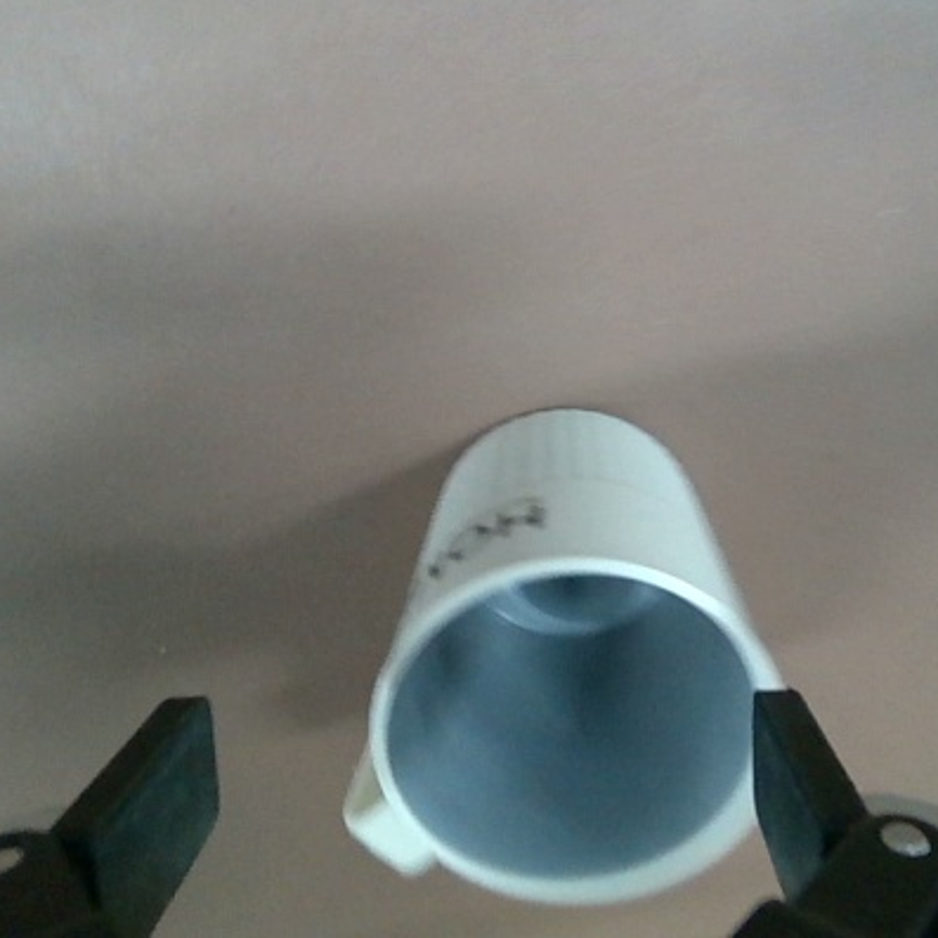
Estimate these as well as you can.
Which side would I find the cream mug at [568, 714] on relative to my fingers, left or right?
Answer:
right
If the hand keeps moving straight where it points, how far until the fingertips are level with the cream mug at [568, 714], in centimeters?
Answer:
6.4
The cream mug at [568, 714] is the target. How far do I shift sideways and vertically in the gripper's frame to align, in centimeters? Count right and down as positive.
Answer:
1.6, 3.4
